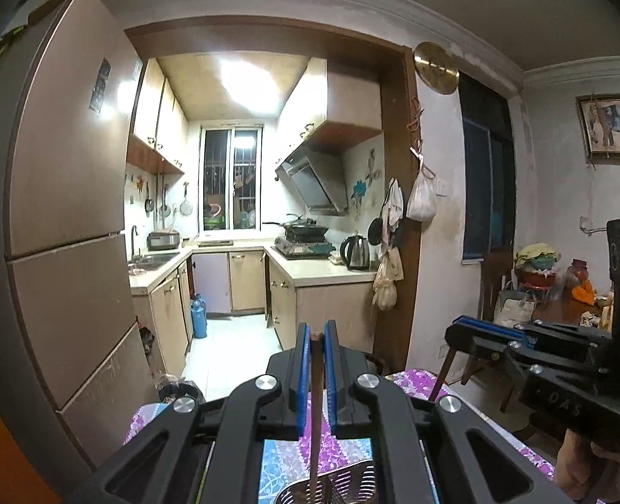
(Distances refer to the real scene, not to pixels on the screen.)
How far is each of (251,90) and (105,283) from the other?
2218 mm

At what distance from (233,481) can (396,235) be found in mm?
1367

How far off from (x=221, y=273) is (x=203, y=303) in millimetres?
364

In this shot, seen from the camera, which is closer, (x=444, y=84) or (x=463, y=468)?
(x=463, y=468)

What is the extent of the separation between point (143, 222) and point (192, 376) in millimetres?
1642

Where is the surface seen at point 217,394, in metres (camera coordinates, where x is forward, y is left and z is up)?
(1.471, 0.615, -0.917)

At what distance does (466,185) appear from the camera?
1387 mm

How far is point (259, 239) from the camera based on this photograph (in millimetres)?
3065

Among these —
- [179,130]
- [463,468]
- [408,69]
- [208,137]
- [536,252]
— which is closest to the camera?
[463,468]

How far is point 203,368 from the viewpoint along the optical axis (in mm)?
1763

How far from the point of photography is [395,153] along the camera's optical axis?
1326mm

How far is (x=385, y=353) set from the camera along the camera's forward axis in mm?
1514

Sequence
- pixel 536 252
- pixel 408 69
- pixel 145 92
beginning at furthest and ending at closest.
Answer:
pixel 536 252 → pixel 145 92 → pixel 408 69

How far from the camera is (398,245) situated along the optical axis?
1338mm

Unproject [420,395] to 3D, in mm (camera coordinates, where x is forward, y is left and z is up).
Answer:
(534, -269, -345)

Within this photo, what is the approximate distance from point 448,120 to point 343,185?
3.266 feet

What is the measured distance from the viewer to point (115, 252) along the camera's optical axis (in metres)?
0.71

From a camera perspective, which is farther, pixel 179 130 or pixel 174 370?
pixel 179 130

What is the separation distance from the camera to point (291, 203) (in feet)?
10.36

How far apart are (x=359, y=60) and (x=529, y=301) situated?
1.82m

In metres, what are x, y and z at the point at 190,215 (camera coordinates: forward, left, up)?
(2.914, 1.416, 0.443)

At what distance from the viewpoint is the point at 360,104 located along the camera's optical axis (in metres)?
1.36

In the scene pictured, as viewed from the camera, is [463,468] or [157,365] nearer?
[463,468]
